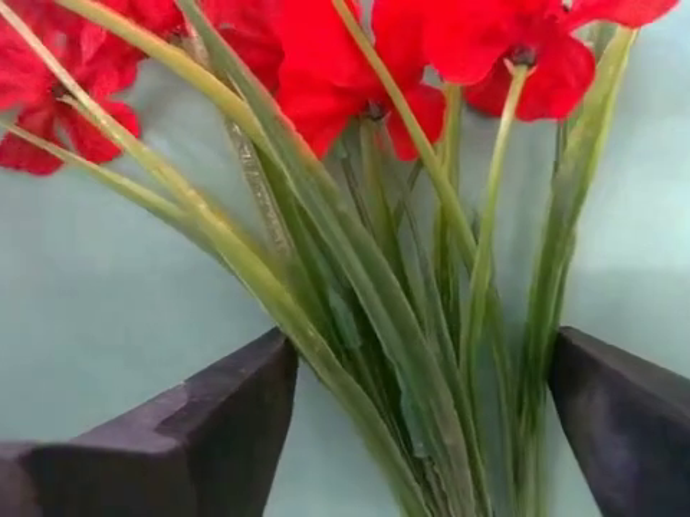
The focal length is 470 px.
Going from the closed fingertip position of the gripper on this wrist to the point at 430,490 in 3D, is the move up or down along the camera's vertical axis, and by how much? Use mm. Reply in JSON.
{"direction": "down", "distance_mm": 32}

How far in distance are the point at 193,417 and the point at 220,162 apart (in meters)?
0.063

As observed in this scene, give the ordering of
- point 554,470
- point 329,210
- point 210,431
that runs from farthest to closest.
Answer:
point 554,470, point 329,210, point 210,431

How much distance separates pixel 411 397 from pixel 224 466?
0.042 metres

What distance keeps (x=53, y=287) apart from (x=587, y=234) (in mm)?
130

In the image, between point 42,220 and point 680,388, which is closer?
point 680,388

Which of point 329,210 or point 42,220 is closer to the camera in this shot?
point 329,210

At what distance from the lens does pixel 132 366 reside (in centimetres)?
11.8

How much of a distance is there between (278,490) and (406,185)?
0.268 feet

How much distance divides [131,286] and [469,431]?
8.6cm

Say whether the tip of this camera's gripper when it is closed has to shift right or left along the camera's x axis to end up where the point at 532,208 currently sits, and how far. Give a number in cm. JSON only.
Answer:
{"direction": "right", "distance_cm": 2.5}

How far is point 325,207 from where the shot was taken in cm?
8.8

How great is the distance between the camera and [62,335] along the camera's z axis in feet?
0.393

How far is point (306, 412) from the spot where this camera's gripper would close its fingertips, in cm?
3.3

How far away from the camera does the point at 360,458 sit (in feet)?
0.370

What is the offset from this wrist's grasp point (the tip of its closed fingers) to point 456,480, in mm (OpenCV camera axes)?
(6, 28, -10)

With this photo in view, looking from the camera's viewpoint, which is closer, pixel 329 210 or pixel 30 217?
pixel 329 210

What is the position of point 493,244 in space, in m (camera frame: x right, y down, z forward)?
(0.035, -0.003, 0.106)

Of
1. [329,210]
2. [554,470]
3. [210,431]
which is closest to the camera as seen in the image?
[210,431]

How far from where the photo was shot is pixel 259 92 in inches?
3.34

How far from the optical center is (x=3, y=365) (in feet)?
0.396

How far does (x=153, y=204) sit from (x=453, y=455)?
0.087 metres

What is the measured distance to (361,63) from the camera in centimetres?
8.2

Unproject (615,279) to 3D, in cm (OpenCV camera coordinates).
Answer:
(6.5, 0.5, 10.6)

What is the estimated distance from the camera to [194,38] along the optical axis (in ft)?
0.314

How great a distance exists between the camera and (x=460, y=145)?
0.329 feet

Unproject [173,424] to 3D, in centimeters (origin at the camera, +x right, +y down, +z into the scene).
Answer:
(-2.2, 2.2, 6.3)
